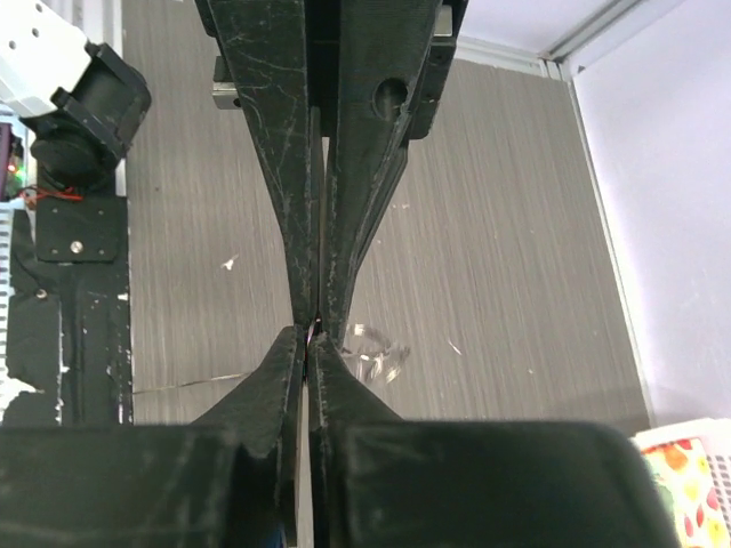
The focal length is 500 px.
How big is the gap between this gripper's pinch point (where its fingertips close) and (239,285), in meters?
0.378

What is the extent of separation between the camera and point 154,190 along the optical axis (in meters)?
0.490

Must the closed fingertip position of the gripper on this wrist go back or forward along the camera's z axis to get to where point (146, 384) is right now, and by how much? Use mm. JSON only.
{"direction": "forward", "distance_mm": 293}

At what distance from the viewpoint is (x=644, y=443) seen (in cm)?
58.9

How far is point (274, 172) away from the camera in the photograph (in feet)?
0.418

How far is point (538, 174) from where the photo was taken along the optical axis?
78.0cm

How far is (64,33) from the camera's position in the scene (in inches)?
12.85

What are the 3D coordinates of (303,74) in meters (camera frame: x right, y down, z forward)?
(-0.015, -0.046, 0.113)

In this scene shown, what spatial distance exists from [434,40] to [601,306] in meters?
0.722

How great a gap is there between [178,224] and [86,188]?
0.303ft

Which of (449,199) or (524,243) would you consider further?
(524,243)

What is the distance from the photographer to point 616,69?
84.1cm

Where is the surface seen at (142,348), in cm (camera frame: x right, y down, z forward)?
(-21.2, 7.1, 44.7)

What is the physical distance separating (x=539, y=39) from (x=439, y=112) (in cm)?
31.0

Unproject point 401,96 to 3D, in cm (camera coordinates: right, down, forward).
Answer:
(0.8, -4.2, 11.9)

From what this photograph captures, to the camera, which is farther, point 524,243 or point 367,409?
point 524,243

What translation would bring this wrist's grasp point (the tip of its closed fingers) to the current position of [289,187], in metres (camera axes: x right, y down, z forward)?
(-0.002, -0.043, -0.019)

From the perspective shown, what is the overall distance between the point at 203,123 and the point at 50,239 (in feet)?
0.675

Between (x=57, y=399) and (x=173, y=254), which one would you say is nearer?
(x=57, y=399)

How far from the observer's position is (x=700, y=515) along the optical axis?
66.5 cm

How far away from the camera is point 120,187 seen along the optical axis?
1.549ft

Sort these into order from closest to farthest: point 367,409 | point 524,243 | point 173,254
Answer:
1. point 367,409
2. point 173,254
3. point 524,243

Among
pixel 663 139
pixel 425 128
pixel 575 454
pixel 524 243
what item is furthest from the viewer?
pixel 663 139

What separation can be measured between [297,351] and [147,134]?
1.533 ft

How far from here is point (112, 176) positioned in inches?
18.35

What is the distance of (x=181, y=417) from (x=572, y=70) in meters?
0.851

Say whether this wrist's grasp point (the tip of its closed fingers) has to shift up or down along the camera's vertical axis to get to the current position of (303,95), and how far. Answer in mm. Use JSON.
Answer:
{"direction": "up", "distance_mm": 62}
